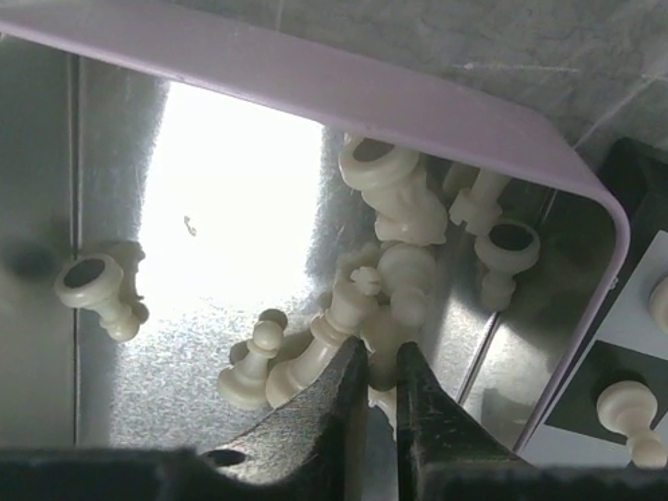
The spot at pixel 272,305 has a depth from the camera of 165 mm.
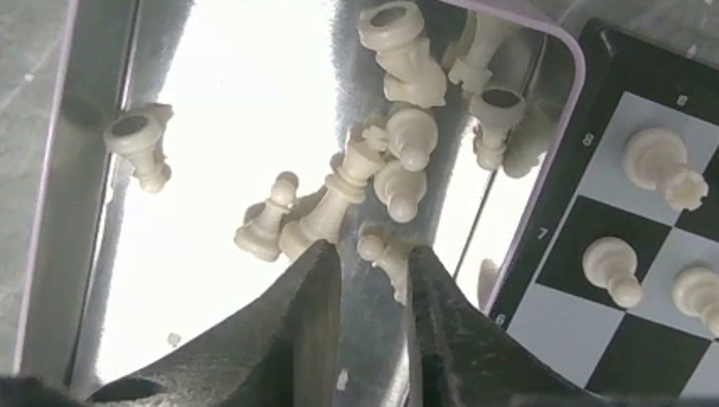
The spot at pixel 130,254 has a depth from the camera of 239 mm.
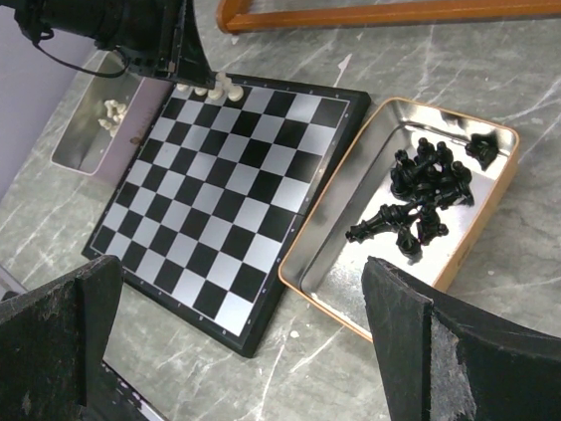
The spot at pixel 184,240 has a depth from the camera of 470 mm.
